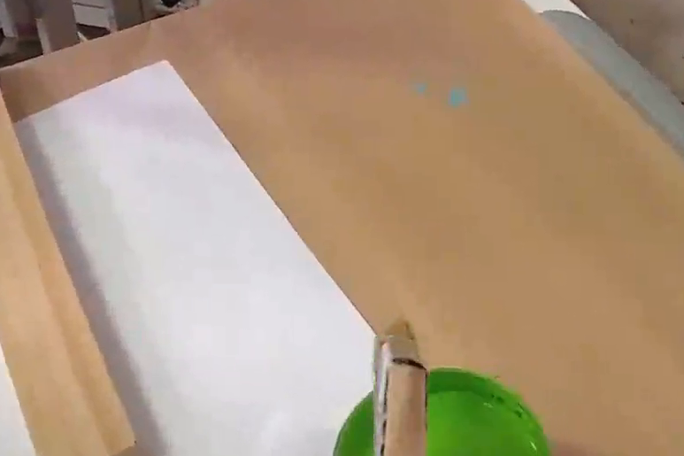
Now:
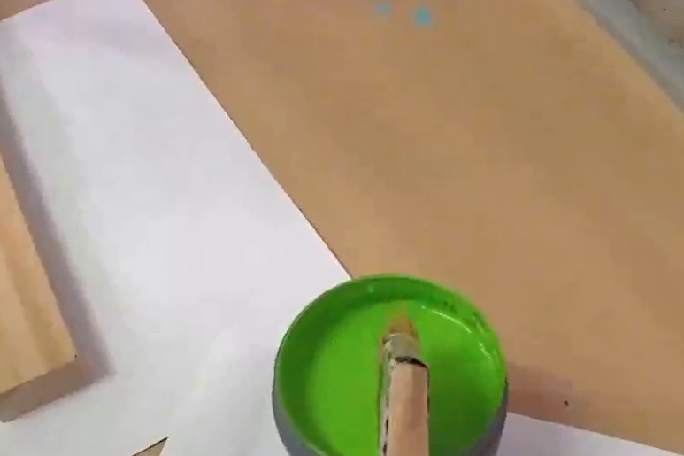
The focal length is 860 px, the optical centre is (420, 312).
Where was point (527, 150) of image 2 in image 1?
[561, 229]
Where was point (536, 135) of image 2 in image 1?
[569, 214]
